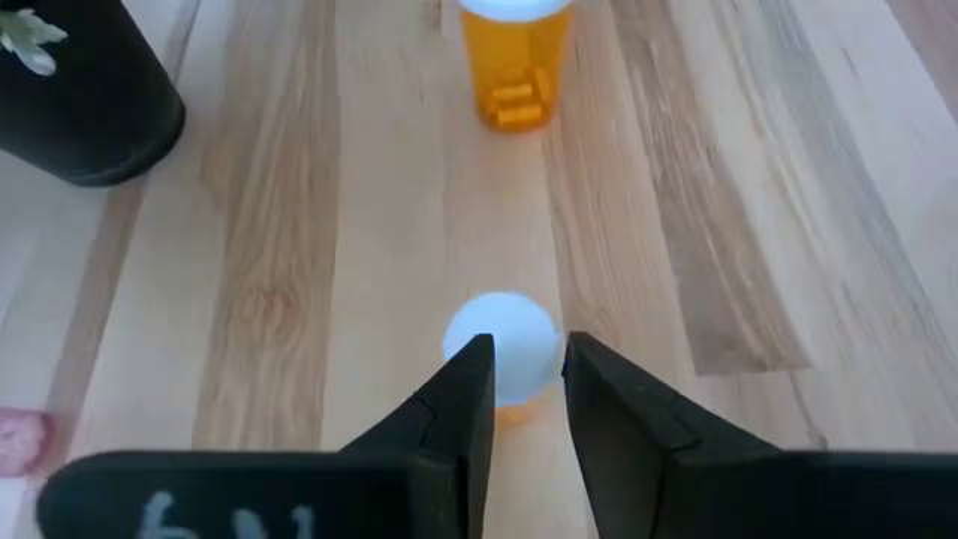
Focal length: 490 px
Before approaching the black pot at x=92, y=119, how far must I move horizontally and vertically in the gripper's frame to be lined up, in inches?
Aligning the claw with the black pot at x=92, y=119 in the gripper's frame takes 6.4 inches to the left and 1.8 inches up.

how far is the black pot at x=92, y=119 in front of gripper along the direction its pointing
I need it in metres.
The along-axis distance from the fingertips to the black pot at x=92, y=119 works out to 0.097 metres.

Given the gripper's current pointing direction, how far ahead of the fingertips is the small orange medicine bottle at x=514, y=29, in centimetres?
The gripper's remaining advance to be level with the small orange medicine bottle at x=514, y=29 is 8.8 centimetres.

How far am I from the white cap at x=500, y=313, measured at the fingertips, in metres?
The gap from the gripper tips to the white cap at x=500, y=313 is around 0.012 metres.

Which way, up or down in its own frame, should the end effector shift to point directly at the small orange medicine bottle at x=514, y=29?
In gripper coordinates, the vertical direction toward the small orange medicine bottle at x=514, y=29 is up.

